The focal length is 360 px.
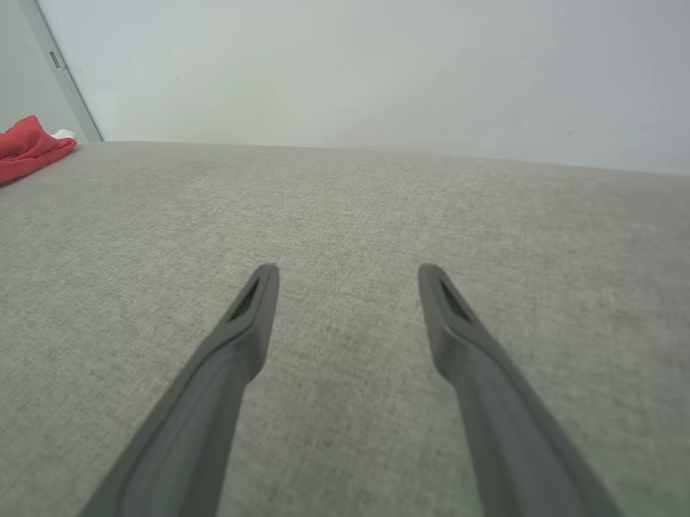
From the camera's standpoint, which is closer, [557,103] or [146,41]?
[557,103]

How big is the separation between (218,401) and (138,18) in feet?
2.422

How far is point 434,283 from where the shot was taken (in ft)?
0.309

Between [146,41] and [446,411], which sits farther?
[146,41]

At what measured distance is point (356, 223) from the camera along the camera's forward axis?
18.4 centimetres

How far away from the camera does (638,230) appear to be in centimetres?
15.9

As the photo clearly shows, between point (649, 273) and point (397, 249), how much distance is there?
0.099m

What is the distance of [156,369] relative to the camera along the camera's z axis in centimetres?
11.8

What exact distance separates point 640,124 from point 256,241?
16.68 inches

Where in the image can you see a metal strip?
(60, 72)

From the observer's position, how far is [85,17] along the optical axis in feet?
2.035

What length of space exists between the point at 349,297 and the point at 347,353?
2.7 centimetres

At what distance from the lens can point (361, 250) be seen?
16.3 cm

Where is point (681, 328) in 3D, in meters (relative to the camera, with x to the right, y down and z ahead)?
(0.109, 0.023, 0.110)

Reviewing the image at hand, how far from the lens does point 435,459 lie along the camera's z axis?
0.284ft

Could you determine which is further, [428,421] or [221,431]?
[428,421]

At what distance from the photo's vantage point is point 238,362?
0.078m

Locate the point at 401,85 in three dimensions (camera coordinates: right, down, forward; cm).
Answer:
(7.2, -22.3, 44.7)
